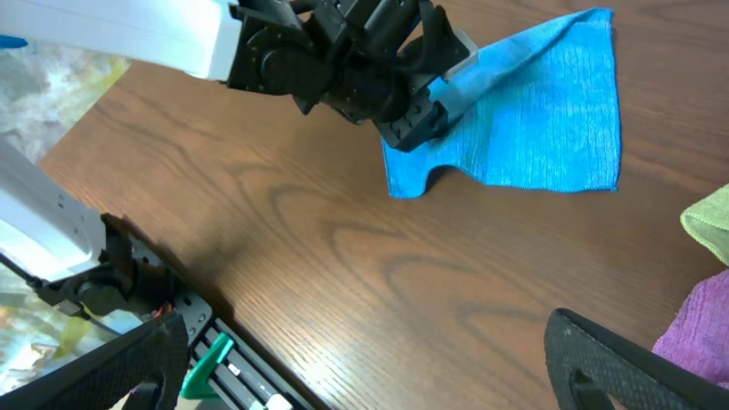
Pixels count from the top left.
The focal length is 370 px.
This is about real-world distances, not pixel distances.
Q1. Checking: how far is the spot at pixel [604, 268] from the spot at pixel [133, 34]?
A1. 44.1cm.

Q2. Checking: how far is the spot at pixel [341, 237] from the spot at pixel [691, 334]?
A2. 35.4cm.

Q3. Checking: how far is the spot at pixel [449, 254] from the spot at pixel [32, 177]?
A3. 40.1cm.

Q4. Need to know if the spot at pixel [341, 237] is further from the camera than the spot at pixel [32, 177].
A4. Yep.

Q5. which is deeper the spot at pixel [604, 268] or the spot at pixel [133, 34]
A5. The spot at pixel [604, 268].

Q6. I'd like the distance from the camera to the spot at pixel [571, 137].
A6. 43.0cm.

